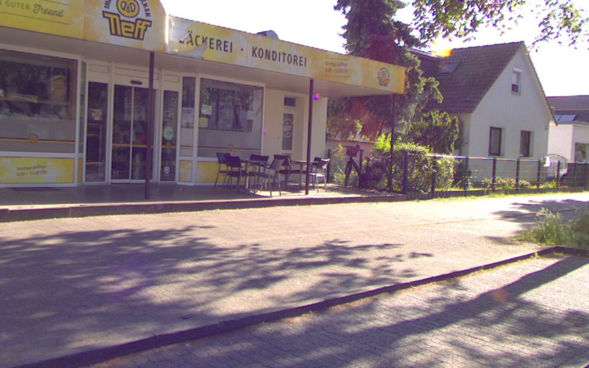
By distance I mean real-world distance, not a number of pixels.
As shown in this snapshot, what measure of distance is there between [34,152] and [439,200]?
34.4 feet

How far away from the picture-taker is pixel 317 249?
7791mm

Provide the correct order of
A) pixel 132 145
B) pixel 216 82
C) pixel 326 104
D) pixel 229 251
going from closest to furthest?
1. pixel 229 251
2. pixel 132 145
3. pixel 216 82
4. pixel 326 104

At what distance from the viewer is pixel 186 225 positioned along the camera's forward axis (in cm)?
863

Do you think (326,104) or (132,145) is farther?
(326,104)

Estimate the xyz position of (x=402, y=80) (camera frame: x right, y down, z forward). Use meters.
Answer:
(2.85, -2.70, 16.26)

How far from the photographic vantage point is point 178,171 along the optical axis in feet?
44.0

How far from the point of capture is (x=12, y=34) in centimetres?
946

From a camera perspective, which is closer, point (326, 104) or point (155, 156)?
point (155, 156)

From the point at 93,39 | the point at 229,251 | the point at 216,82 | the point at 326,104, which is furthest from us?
the point at 326,104

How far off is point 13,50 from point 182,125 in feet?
13.5

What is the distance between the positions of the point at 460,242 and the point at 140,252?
17.0 feet

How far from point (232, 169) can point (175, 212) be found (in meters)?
3.05

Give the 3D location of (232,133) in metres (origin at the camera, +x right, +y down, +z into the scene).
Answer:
(-1.55, -1.19, 14.21)

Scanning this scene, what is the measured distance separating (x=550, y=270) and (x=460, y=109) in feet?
44.3

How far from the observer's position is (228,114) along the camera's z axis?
46.7 feet

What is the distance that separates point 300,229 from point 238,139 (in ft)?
18.4

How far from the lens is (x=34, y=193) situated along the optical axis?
29.8 ft

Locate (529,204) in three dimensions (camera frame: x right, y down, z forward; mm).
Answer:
(6274, 533, 16951)

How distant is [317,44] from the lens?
13557 millimetres

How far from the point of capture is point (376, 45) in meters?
19.1

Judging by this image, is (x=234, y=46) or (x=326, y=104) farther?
(x=326, y=104)

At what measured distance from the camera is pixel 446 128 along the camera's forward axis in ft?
67.2
